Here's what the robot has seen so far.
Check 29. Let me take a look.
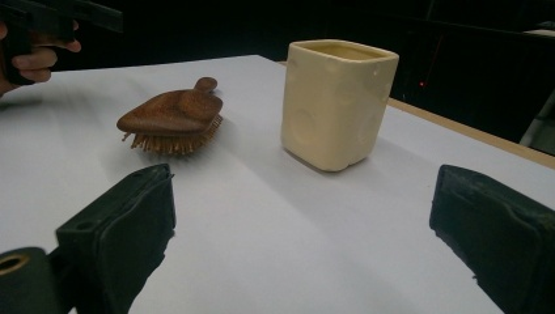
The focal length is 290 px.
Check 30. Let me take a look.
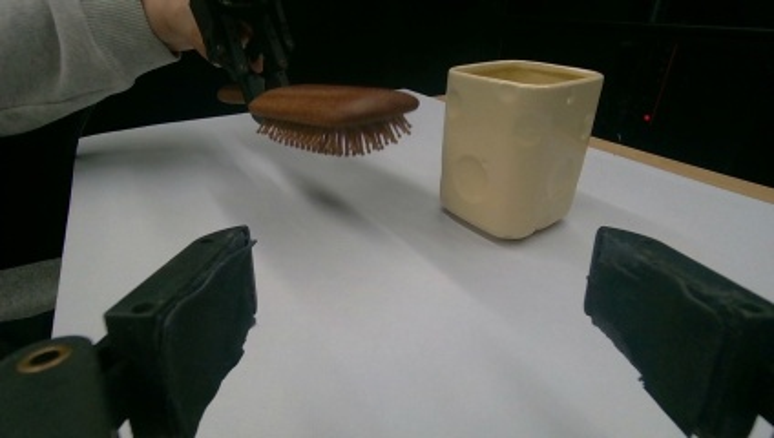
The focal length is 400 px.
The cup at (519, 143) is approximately 97 millimetres in width.
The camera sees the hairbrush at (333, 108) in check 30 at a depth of 256 millimetres.
